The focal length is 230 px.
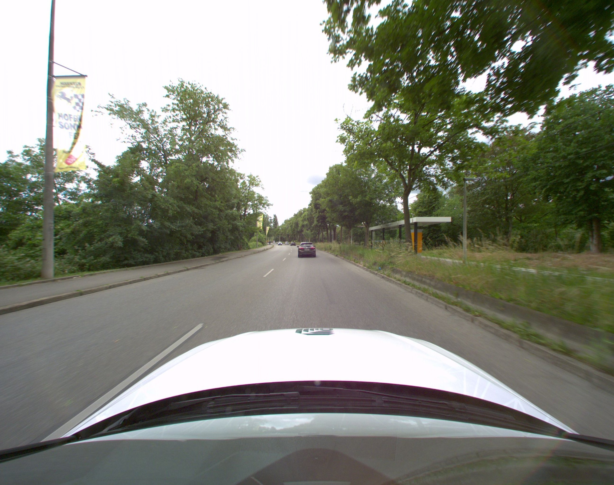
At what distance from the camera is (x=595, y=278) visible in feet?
10.6

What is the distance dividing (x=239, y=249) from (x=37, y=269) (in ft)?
96.6

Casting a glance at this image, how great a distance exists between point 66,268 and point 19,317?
8.05m

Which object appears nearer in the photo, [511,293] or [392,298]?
[511,293]

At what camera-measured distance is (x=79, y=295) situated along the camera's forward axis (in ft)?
23.2

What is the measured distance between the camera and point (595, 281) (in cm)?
306

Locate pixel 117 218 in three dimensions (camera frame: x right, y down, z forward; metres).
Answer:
(-10.85, -1.24, 12.90)

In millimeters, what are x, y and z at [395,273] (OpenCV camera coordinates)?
(3339, 1253, 9054)

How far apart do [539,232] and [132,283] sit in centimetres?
3231

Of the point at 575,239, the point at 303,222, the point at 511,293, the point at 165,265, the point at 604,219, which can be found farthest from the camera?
the point at 303,222

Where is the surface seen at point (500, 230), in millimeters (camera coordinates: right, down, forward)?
(19980, -1158, 24292)

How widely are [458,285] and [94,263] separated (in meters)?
16.0

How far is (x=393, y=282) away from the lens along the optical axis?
8.32 meters

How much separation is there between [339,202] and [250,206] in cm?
2084

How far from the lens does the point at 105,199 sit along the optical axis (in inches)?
497

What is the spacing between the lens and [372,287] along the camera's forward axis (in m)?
7.53

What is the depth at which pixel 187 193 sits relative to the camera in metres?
15.7

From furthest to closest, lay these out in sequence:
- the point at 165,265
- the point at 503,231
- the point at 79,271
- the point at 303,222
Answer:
the point at 303,222, the point at 503,231, the point at 165,265, the point at 79,271

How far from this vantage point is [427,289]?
620 cm

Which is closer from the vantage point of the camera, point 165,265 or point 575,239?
point 575,239

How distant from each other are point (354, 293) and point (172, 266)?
1190 centimetres

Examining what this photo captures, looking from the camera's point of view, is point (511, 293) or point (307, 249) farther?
point (307, 249)

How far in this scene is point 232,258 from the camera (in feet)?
70.1
